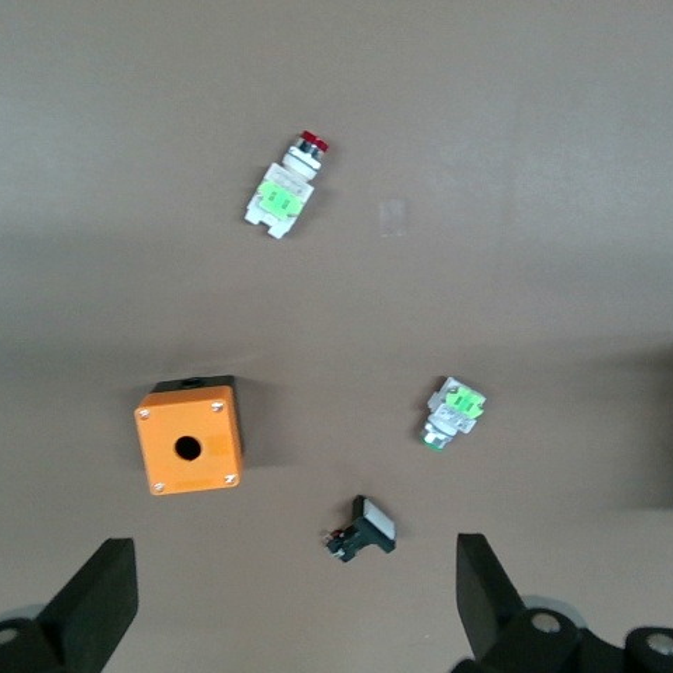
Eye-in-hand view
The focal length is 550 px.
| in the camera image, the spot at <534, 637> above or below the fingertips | below |
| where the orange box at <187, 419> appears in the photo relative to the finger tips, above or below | above |
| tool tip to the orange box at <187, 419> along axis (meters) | 0.26 |
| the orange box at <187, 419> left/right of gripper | left |
